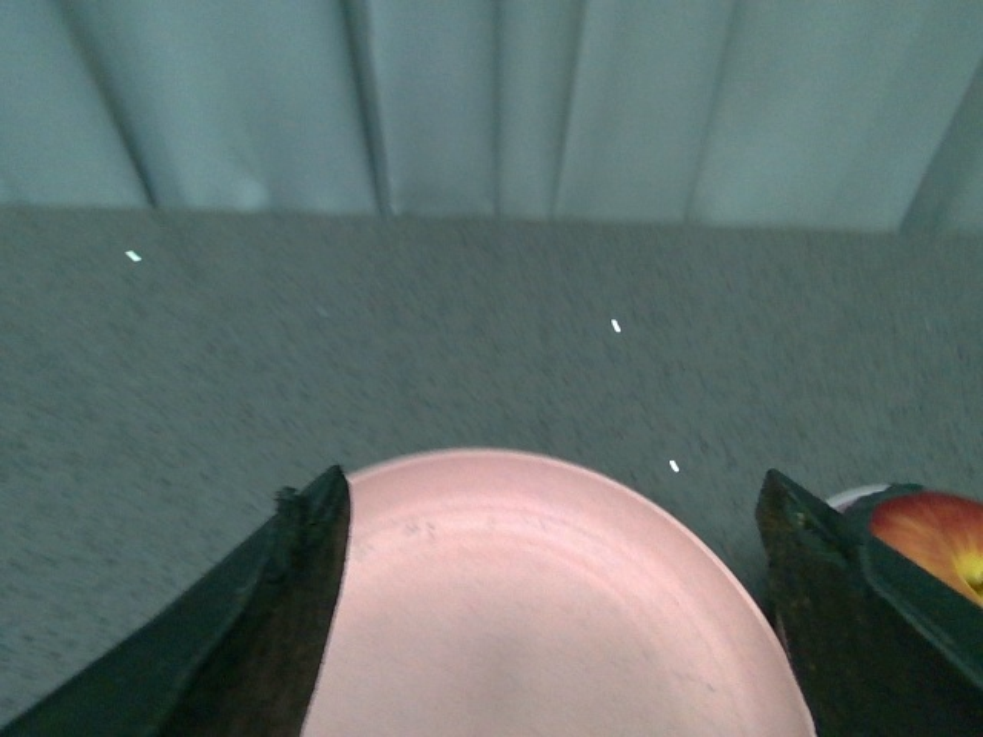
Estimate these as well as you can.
Operator: How long is a straight line from the fingertips to the apple? [millimetres] Reply in plain English.
Robot: Something like 173 millimetres.
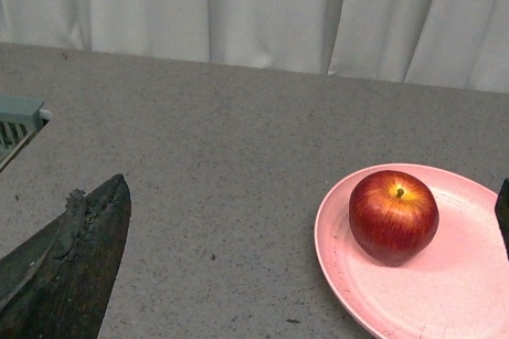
Operator: How long is a straight line from the fingertips to the apple? [millimetres] Reply in plain English.
Robot: Something like 305 millimetres.
